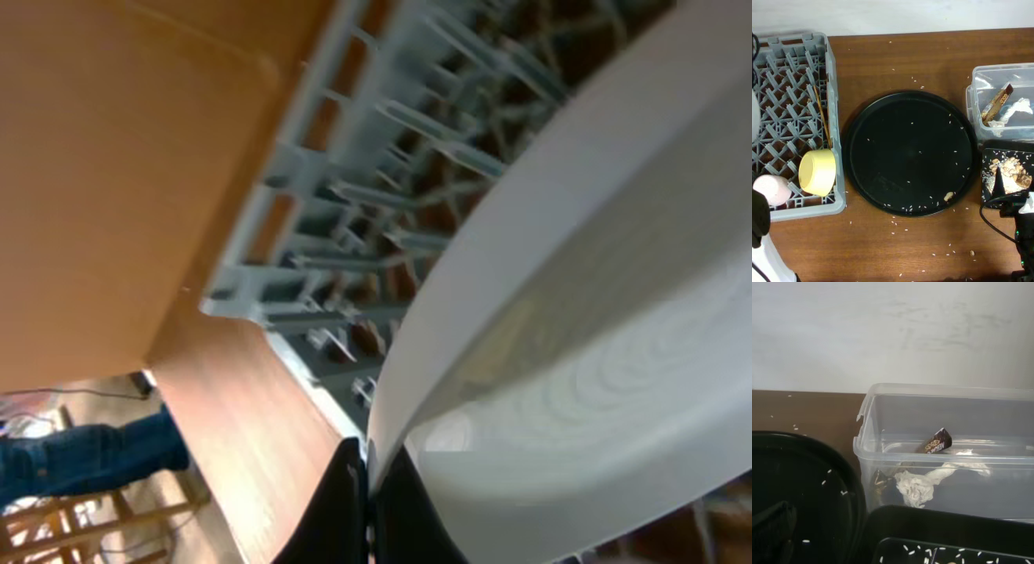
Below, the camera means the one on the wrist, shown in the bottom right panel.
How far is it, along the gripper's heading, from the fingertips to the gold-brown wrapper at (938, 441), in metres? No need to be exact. 0.27 m
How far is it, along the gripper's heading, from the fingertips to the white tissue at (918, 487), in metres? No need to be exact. 0.14 m
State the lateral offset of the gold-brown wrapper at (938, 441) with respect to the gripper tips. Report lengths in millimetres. right 34 mm
